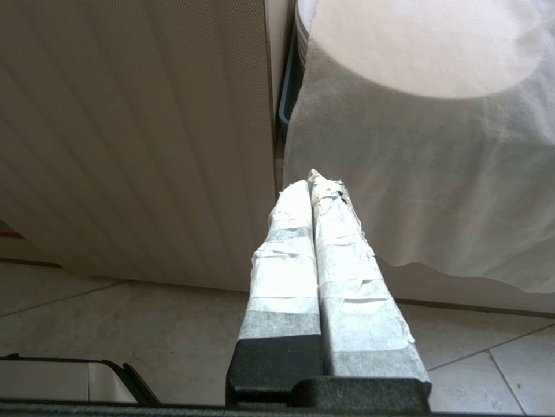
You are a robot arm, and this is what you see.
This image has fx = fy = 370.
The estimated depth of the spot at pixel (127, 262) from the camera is 639 millimetres.
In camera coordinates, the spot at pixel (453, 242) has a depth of 467 millimetres.
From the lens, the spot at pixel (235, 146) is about 360 millimetres away.
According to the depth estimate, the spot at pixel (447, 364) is 661 millimetres from the camera.
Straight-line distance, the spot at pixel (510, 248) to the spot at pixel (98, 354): 704 millimetres.
